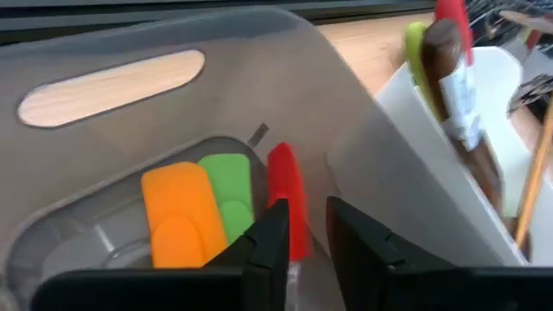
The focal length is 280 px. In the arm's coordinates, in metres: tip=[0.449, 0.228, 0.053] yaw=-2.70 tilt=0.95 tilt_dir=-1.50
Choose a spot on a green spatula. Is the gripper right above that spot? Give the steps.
Green spatula: at (230, 194)
Spot straight below the gripper: (255, 236)
Gap right in the picture ≈ -0.021 m
Gap up in the picture ≈ 0.013 m
Picture right, in the arm's axes = (cos(yaw), sin(yaw)) = (cos(-2.70), sin(-2.70)) = (-0.904, -0.427)
Picture up, in the arm's axes = (-sin(yaw), cos(yaw)) = (0.427, -0.904)
Move = gap right * picture right + gap up * picture up = -0.021 * (-0.904, -0.427) + 0.013 * (0.427, -0.904) = (0.025, -0.003) m
New position = tip + move = (0.449, 0.228) + (0.025, -0.003) = (0.474, 0.225) m
Length of the move = sqrt(0.025^2 + (-0.003)^2) = 0.025 m
Lined up (within 0.02 m)? 0.025 >= 0.02, so no
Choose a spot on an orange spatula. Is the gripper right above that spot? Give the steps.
Orange spatula: at (177, 212)
Spot straight below the gripper: (255, 236)
Gap right in the picture ≈ -0.043 m
Gap up in the picture ≈ 0.002 m
Picture right, in the arm's axes = (cos(yaw), sin(yaw)) = (cos(-2.70), sin(-2.70)) = (-0.904, -0.427)
Picture up, in the arm's axes = (-sin(yaw), cos(yaw)) = (0.427, -0.904)
Move = gap right * picture right + gap up * picture up = -0.043 * (-0.904, -0.427) + 0.002 * (0.427, -0.904) = (0.040, 0.017) m
New position = tip + move = (0.449, 0.228) + (0.040, 0.017) = (0.489, 0.245) m
Length of the move = sqrt(0.040^2 + 0.017^2) = 0.043 m
Lined up (within 0.02 m)? 0.043 >= 0.02, so no
